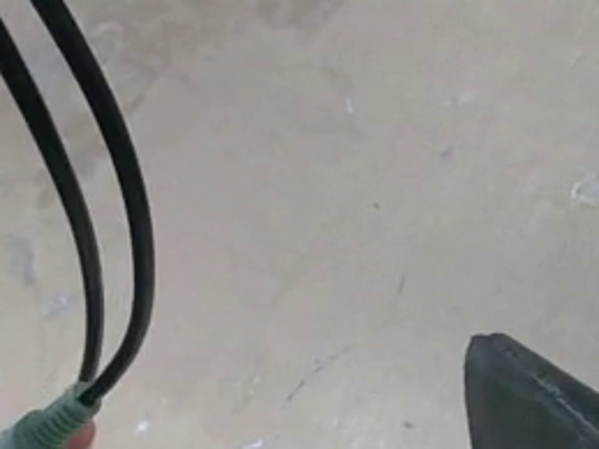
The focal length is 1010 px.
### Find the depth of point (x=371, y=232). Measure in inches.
The depth is 14.8 in.

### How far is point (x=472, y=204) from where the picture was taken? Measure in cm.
Estimated at 35.8 cm.

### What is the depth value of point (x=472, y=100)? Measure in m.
Around 0.378 m.

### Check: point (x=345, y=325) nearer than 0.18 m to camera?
no

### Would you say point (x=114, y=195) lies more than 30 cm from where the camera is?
yes

